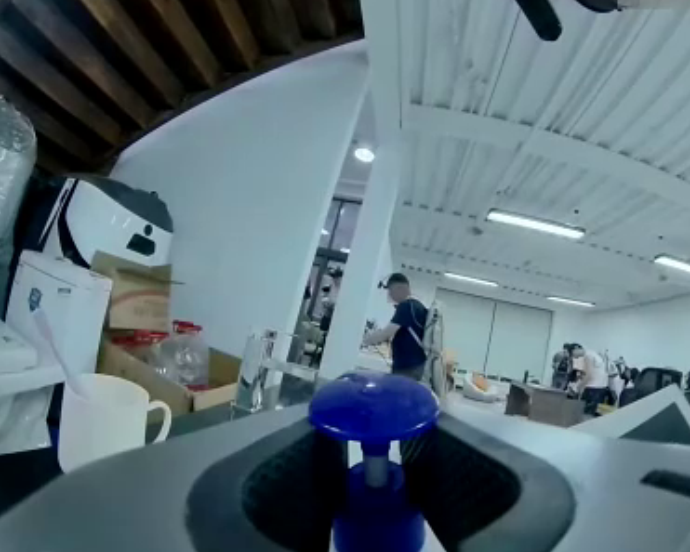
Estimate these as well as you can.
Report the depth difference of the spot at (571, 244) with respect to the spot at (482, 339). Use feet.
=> -4.1ft
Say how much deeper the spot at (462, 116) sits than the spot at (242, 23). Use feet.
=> 2.4ft
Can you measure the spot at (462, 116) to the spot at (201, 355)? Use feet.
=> 8.0ft
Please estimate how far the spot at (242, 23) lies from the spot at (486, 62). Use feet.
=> 5.1ft
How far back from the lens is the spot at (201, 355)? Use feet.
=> 3.9ft
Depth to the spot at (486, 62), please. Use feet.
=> 4.8ft
